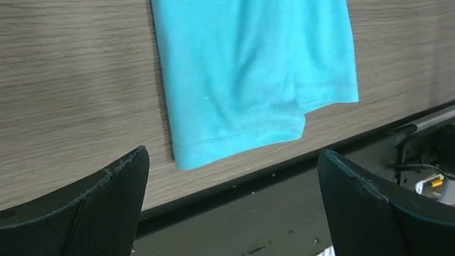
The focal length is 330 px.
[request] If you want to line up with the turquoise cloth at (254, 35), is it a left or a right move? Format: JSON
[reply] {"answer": "right"}
